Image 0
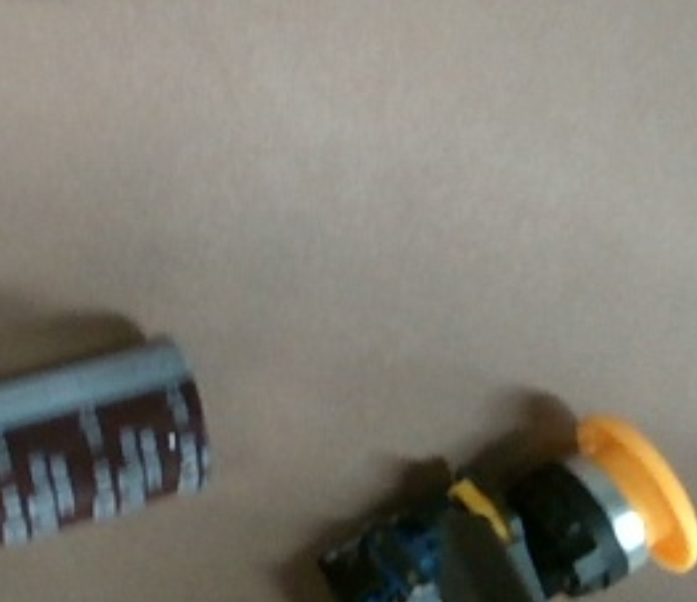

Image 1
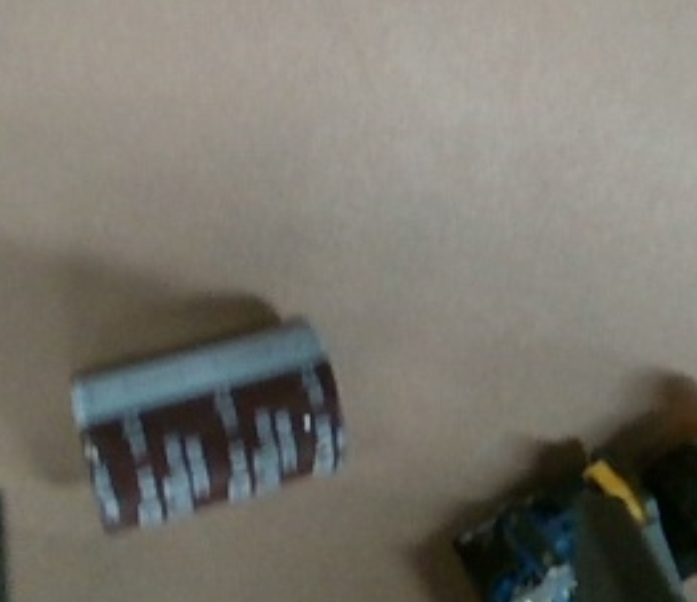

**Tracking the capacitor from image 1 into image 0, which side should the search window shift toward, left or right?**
left

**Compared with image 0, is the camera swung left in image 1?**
yes

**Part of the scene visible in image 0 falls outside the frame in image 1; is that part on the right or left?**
right

